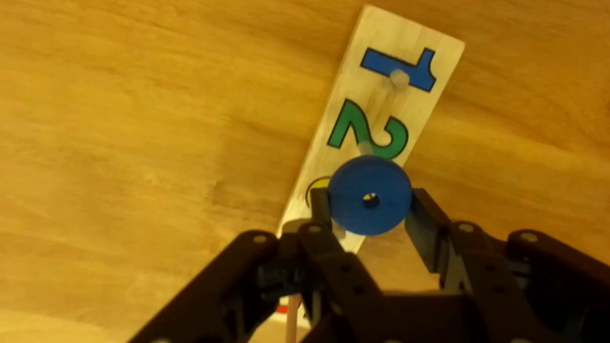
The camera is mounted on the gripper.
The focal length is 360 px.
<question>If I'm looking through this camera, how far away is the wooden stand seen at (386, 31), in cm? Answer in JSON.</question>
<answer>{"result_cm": 17.9}</answer>
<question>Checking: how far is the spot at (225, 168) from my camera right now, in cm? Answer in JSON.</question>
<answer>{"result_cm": 22.0}</answer>
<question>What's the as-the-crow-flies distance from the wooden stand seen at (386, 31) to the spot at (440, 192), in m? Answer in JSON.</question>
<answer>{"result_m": 0.105}</answer>
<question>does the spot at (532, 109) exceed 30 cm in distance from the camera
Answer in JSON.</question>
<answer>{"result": false}</answer>
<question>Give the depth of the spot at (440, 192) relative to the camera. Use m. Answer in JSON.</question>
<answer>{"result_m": 0.225}</answer>
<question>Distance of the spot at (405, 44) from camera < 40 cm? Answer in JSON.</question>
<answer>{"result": true}</answer>
